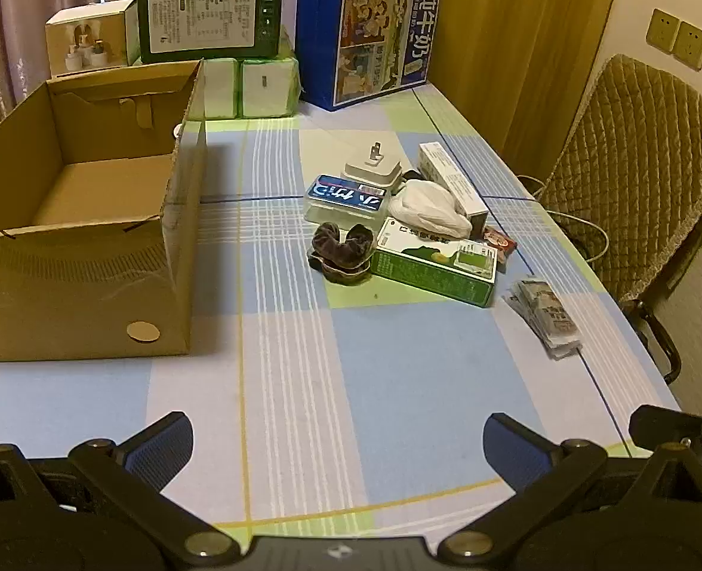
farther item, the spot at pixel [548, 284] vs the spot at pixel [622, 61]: the spot at pixel [622, 61]
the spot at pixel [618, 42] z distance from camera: 81.7 cm
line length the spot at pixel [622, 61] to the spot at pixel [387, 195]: 76.2 cm
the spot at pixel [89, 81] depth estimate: 43.8 cm
